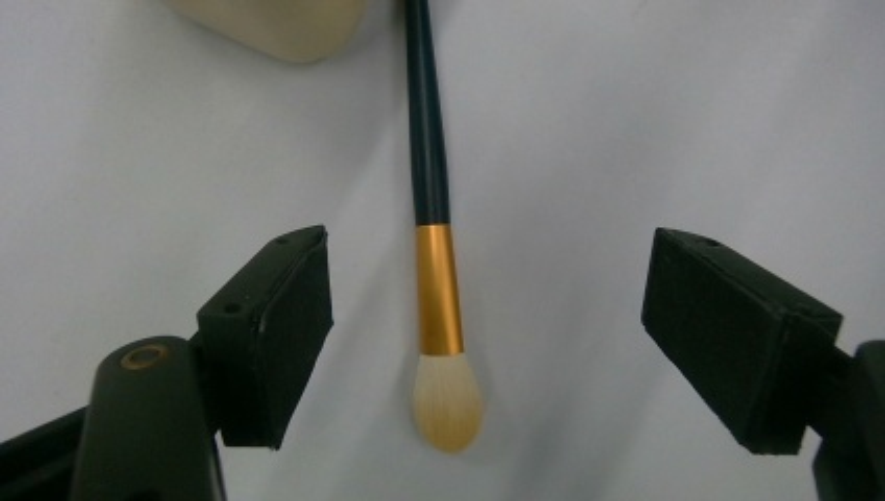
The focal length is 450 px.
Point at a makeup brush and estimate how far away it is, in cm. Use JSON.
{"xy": [447, 399], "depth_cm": 15.5}
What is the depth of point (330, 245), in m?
0.167
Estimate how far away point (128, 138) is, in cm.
16.0
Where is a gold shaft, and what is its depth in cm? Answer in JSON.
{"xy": [437, 278], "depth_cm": 15.9}
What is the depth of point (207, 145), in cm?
16.2
